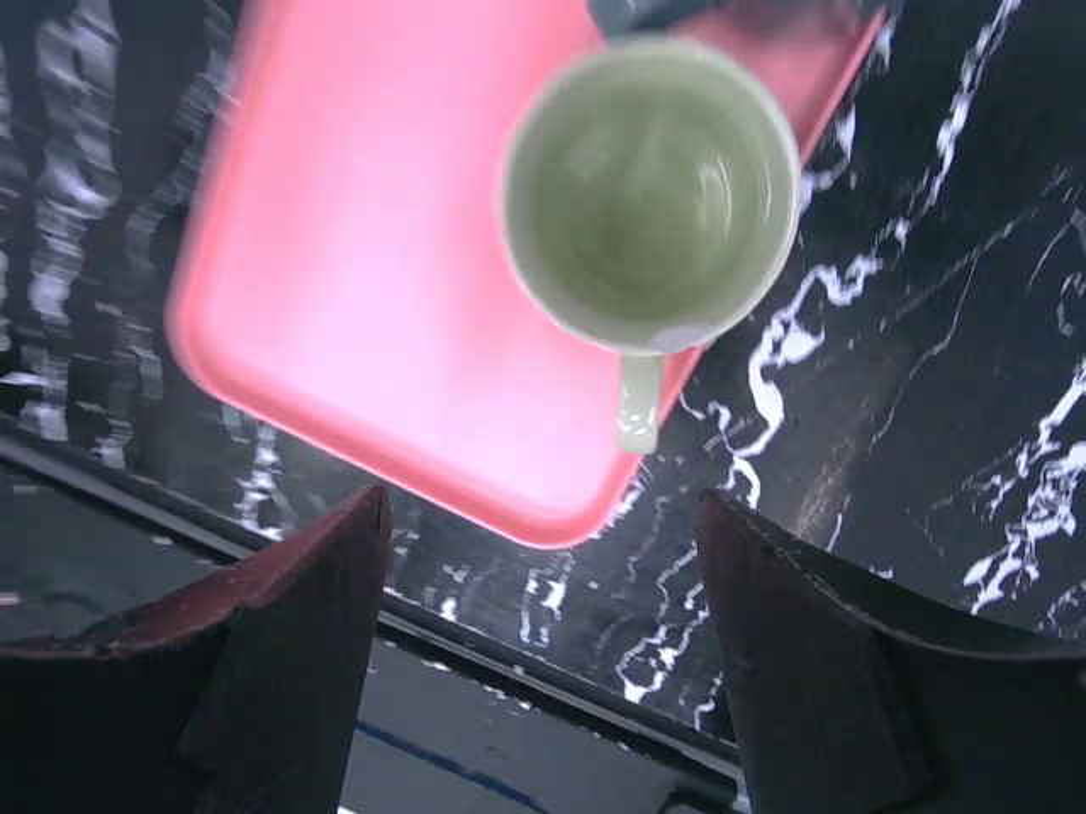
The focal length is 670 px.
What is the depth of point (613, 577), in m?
0.326
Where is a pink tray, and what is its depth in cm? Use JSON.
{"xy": [357, 253], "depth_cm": 29.4}
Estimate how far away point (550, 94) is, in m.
0.182
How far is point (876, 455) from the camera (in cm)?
29.3
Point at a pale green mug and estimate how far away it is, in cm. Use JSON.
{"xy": [650, 211], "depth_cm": 26.6}
